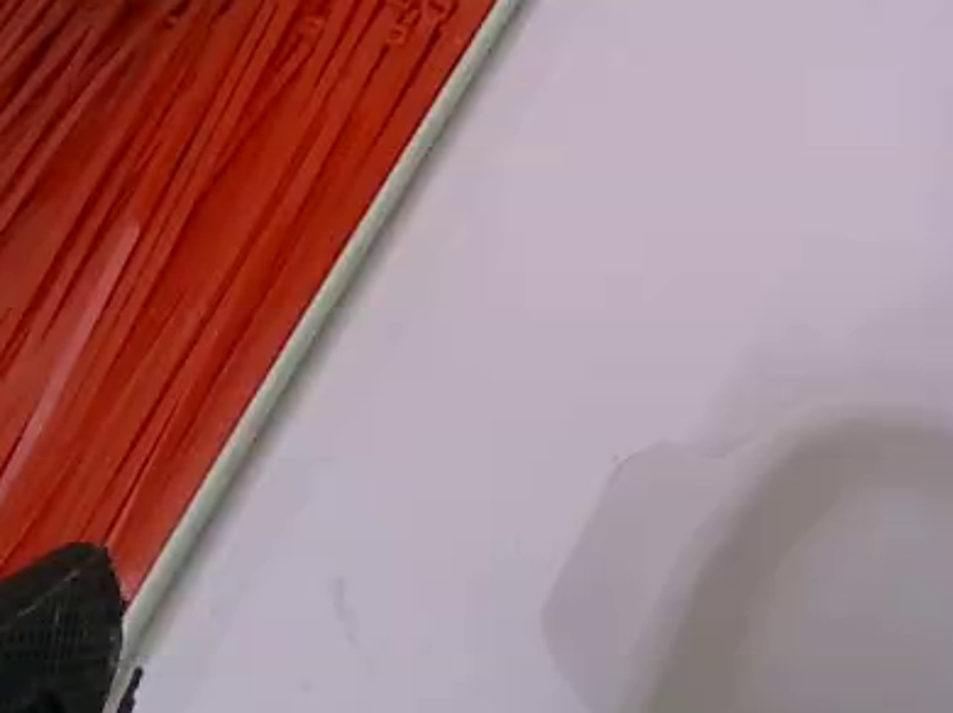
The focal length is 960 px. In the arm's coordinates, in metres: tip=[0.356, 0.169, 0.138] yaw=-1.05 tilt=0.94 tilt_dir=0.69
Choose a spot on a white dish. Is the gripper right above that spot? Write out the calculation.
White dish: at (863, 623)
Going straight down, the gripper lands at: (731, 672)
Error right in the image: about 0.034 m
Error up in the image: about 0.011 m
Image right, in the arm's axes = (cos(yaw), sin(yaw)) = (cos(-1.05), sin(-1.05)) = (0.498, -0.867)
Image up, in the arm's axes = (-sin(yaw), cos(yaw)) = (0.867, 0.498)
Move = error right * image right + error up * image up = 0.034 * (0.498, -0.867) + 0.011 * (0.867, 0.498) = (0.026, -0.024) m
Goal = tip + move = (0.356, 0.169) + (0.026, -0.024) = (0.382, 0.145) m
Distance to move = sqrt(0.026^2 + (-0.024)^2) = 0.035 m
Lined up (within 0.02 m)? 0.035 >= 0.02, so no
